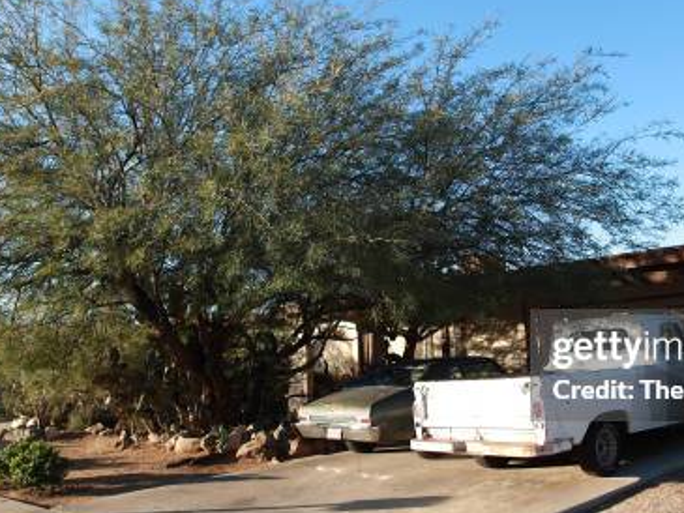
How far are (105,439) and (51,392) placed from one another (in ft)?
6.25

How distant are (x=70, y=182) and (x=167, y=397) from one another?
6329 mm

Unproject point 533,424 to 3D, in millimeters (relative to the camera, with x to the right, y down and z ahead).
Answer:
(2049, 1800, 9339)

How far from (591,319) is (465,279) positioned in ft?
12.4

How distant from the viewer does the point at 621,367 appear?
1039 centimetres

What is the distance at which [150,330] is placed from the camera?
15384mm

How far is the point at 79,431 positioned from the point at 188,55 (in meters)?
10.5

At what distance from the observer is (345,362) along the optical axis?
75.0ft

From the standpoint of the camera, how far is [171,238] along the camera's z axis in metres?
11.8

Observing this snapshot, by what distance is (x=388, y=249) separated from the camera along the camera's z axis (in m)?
12.4

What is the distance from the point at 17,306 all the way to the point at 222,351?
3.56 metres

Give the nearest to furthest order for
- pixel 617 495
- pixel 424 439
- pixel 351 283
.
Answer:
1. pixel 617 495
2. pixel 424 439
3. pixel 351 283

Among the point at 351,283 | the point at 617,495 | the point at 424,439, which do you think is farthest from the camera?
the point at 351,283

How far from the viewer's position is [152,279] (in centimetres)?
1288

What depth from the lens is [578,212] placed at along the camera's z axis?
1574 centimetres

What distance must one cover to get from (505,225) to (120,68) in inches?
274

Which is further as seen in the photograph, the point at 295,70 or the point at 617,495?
the point at 295,70

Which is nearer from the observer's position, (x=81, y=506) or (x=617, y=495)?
(x=617, y=495)

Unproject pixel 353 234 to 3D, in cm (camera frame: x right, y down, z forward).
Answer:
(16, -29, 1176)

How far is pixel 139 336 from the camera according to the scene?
15.5 meters

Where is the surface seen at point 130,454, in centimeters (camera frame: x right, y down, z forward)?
(-366, 344, 1585)

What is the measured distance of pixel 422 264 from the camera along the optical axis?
13.6 m

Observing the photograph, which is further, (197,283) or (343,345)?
(343,345)
